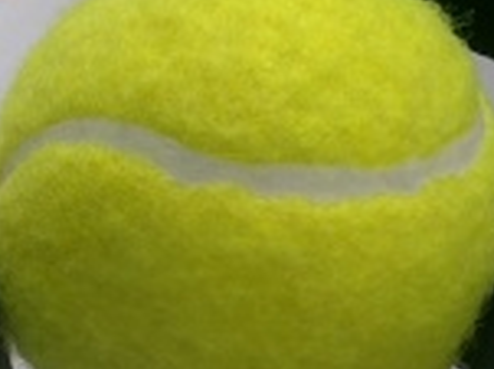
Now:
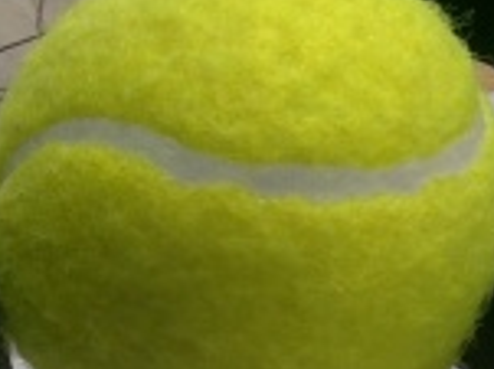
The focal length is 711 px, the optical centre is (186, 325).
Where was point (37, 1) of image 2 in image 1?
out of view
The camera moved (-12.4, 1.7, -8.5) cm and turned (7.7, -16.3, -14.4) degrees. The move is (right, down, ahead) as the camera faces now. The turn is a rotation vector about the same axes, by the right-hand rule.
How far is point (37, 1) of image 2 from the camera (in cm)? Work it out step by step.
Same point in image 1: out of view, so can't triangulate
Estimated depth ≈ 242.6 cm
